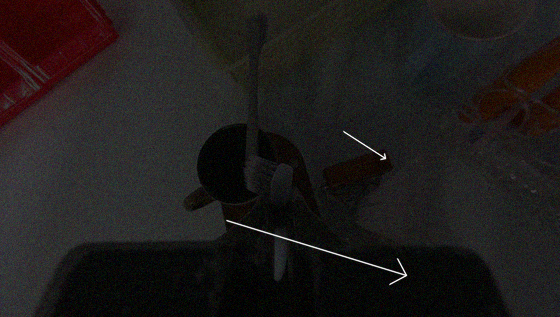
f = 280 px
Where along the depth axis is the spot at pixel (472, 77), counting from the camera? approximately 0.279 m
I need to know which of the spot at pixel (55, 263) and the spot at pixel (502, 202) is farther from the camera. the spot at pixel (55, 263)
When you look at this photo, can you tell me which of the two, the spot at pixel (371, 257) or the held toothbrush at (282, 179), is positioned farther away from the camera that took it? the held toothbrush at (282, 179)
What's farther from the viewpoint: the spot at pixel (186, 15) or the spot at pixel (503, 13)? the spot at pixel (186, 15)
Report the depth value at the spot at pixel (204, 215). approximately 0.338 m
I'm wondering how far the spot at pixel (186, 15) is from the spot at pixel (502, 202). approximately 0.394 m
